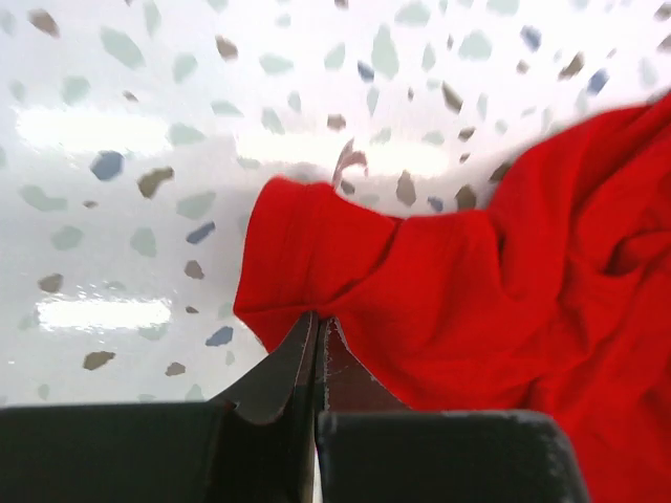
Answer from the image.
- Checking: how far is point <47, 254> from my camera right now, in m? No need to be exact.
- Point <47, 254> lies at roughly 0.20m from the camera.
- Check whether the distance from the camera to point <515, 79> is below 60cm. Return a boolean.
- True
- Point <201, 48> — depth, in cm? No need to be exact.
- The depth of point <201, 48> is 20cm.
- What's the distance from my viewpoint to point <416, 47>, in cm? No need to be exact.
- Point <416, 47> has a depth from the camera of 23cm.
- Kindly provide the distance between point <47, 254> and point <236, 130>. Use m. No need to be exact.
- The distance from point <47, 254> to point <236, 130> is 0.11m.
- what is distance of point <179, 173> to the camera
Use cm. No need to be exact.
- Measured from the camera, point <179, 173> is 21cm away.
